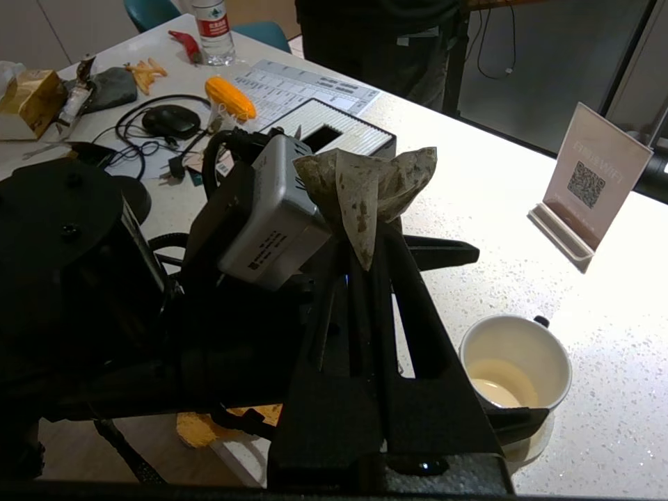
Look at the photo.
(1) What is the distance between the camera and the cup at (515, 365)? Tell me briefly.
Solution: The cup at (515, 365) sits 43.1 cm from the camera.
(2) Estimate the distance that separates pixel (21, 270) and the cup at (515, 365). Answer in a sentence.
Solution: Measured in 3D, the distance from pixel (21, 270) to the cup at (515, 365) is 41.3 cm.
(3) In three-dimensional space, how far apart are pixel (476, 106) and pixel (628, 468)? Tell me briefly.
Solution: Between pixel (476, 106) and pixel (628, 468), the distance is 181.5 cm.
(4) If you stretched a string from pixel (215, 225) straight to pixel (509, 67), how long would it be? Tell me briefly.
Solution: The distance from pixel (215, 225) to pixel (509, 67) is 187.1 cm.
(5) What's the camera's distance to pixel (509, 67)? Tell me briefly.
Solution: The camera's distance to pixel (509, 67) comes out to 175.0 cm.
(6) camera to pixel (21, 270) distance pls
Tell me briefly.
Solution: The depth at pixel (21, 270) is 14.2 cm.
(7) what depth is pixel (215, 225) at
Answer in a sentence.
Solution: The estimated depth of pixel (215, 225) from the camera is 18.0 cm.
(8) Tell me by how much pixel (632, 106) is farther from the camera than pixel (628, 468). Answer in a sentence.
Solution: The camera's distance to pixel (632, 106) is greater than its distance to pixel (628, 468) by 120.1 cm.
